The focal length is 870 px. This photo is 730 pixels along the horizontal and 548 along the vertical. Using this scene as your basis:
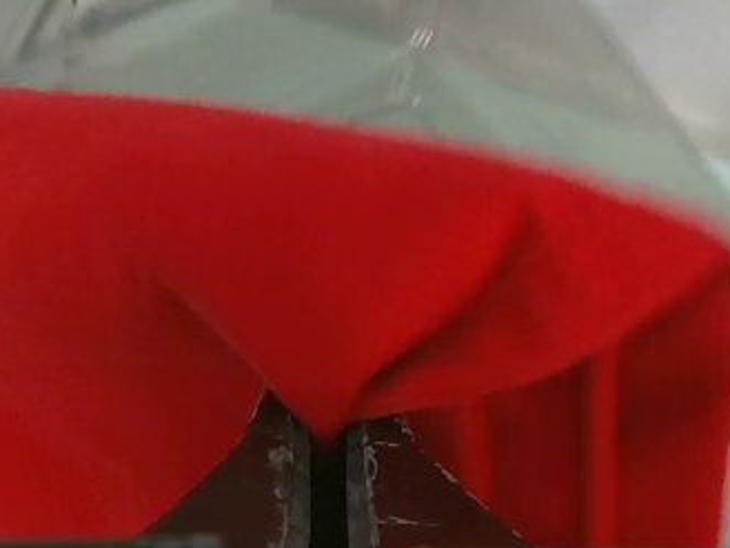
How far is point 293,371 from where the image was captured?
12.0 centimetres

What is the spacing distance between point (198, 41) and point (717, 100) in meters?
0.338

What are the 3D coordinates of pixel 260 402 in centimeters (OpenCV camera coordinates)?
(-1.5, 1.9, 12.5)

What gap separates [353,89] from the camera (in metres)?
0.530

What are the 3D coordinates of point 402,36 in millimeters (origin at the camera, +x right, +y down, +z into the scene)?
(21, -144, 527)

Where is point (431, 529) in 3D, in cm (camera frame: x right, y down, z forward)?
(0.6, 2.4, 8.2)

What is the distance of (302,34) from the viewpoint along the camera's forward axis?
0.482 m

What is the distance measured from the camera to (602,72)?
0.476 m

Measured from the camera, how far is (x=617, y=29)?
21.20 inches

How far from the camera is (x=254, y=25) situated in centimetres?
45.5

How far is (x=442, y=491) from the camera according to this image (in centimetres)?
9.3

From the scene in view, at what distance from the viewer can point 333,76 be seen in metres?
0.520

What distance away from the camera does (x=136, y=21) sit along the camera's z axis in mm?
422
